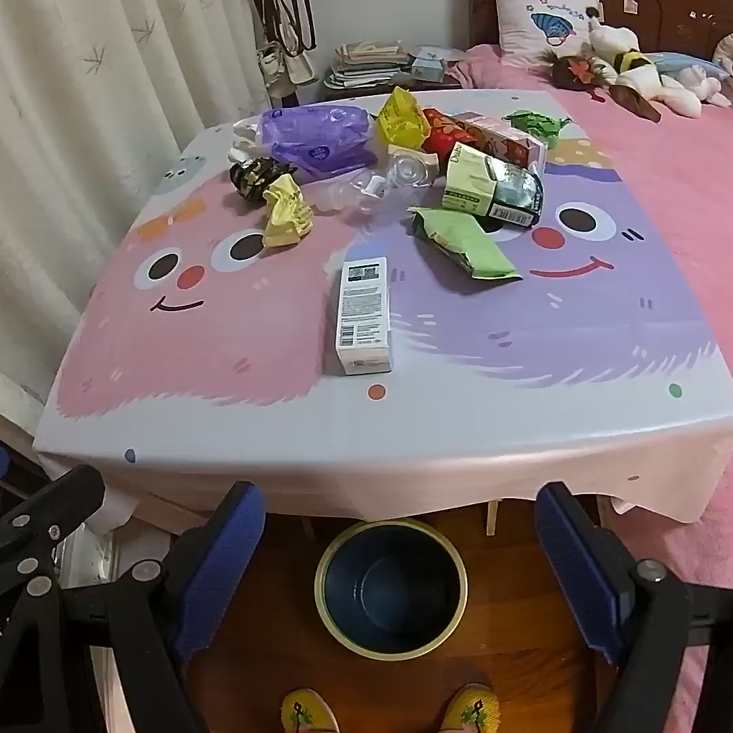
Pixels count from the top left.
Q: What's the white carton's width? No need to be exact.
A: 4 centimetres
Q: Depth to the green foil packet, please. No need to be exact.
A: 33 centimetres
